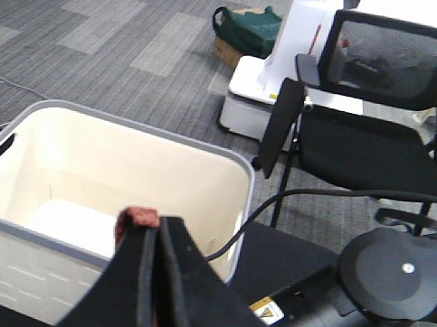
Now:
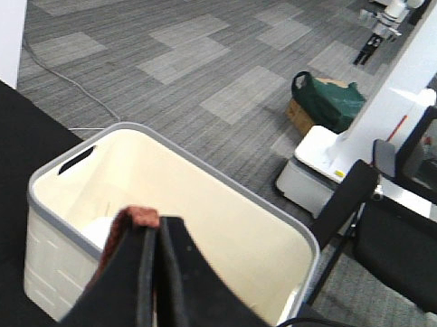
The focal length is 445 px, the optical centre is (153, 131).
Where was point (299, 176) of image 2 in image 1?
[239, 108]
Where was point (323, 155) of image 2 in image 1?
[256, 83]
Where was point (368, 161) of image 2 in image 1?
[294, 76]
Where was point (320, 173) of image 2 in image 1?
[256, 100]
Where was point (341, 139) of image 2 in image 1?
[268, 63]
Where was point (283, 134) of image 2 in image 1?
[216, 72]
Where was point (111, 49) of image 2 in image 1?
[26, 31]
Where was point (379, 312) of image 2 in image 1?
[338, 211]
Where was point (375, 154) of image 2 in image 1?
[298, 69]
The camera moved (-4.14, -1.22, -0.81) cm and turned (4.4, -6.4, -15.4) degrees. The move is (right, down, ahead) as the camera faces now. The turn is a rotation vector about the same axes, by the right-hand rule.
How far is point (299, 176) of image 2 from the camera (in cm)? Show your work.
In image 1: (239, 108)
Lens distortion: small
With the camera's turn undone = (239, 108) rotated by (-4.4, 6.4, 15.4) degrees = (290, 173)
Parallax in x = 290 - 299 = -9 px, too small to triangulate
Depth ≈ 216.1 cm
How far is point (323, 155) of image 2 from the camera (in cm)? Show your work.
In image 1: (256, 83)
Lens distortion: small
With the camera's turn undone = (256, 83) rotated by (-4.4, 6.4, 15.4) degrees = (314, 153)
Parallax in x = 314 - 323 = -9 px, too small to triangulate
Depth ≈ 217.5 cm
